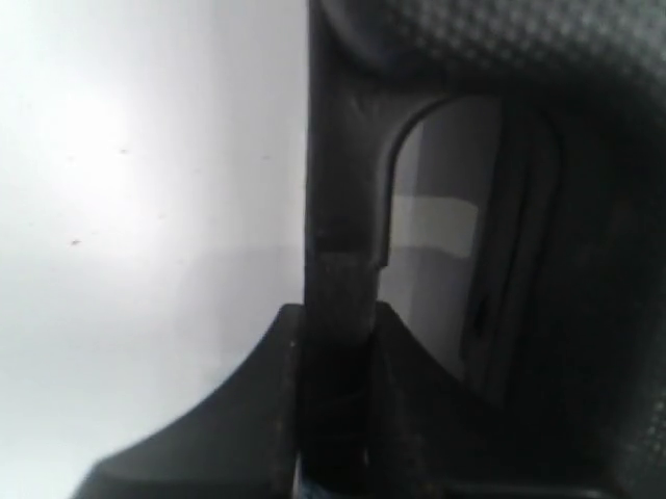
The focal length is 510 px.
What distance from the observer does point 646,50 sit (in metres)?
0.056

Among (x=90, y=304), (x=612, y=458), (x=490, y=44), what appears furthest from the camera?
(x=90, y=304)

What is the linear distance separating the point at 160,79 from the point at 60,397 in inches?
3.77

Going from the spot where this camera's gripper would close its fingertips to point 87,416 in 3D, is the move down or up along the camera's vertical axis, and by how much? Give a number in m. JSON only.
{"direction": "down", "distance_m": 0.023}

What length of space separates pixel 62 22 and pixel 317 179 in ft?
0.232

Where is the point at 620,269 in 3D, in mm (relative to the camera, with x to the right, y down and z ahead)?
(39, 6, 69)

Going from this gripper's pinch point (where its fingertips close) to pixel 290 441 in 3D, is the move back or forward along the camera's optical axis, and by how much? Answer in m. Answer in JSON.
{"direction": "back", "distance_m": 0.049}

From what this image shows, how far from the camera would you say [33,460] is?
0.155 metres

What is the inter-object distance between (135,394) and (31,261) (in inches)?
1.83

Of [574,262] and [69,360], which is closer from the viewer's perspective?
[574,262]

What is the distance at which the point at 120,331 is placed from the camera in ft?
0.449

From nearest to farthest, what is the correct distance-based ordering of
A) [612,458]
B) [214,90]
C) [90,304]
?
[612,458], [214,90], [90,304]

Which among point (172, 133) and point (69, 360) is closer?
point (172, 133)

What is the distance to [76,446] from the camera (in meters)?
0.153

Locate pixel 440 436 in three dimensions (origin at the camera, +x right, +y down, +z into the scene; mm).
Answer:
(14, 26, 65)

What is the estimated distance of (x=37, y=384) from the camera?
5.66 inches

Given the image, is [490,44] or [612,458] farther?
[612,458]

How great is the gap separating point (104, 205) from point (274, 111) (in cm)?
4.7

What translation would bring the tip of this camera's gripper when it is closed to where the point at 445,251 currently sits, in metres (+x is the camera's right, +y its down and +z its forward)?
(0.027, -0.026, 0.007)

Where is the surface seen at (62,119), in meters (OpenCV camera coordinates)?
(-0.059, -0.024, 0.114)

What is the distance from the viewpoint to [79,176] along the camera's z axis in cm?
12.0

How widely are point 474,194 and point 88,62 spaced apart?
90mm

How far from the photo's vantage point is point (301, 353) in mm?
95

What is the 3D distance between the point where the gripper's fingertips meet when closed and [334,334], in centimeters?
3.2

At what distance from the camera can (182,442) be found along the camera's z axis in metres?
0.062

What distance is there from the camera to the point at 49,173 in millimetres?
119

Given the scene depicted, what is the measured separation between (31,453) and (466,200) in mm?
146
